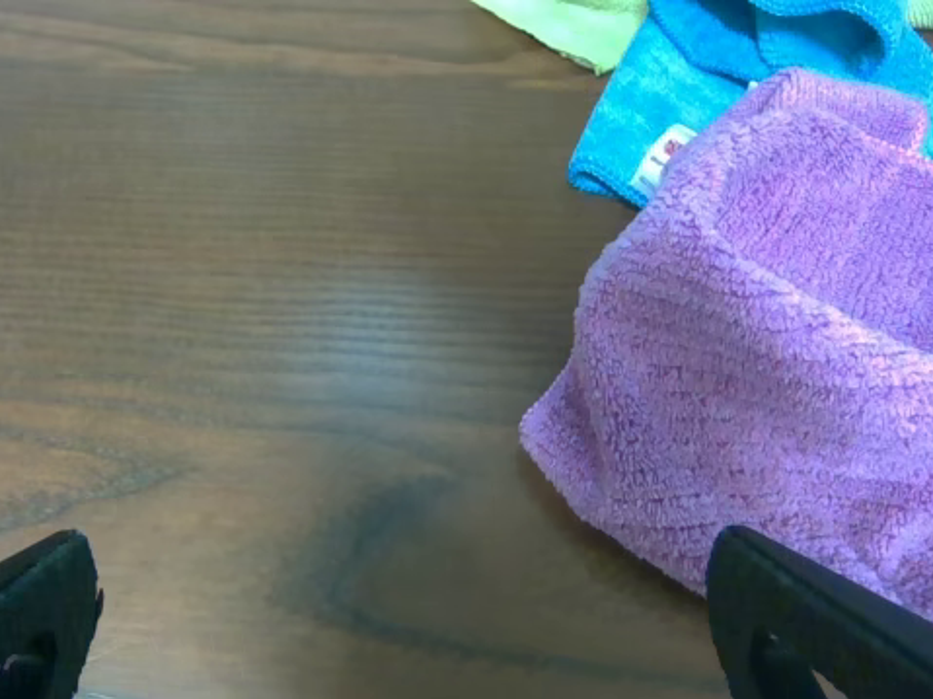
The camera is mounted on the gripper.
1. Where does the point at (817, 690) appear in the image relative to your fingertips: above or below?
The point at (817, 690) appears below the fingertips in the image.
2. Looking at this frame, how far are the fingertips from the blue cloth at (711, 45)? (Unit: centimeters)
27.3 centimeters, roughly.
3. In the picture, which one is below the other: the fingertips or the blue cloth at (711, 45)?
The fingertips appear below the blue cloth at (711, 45) in the picture.
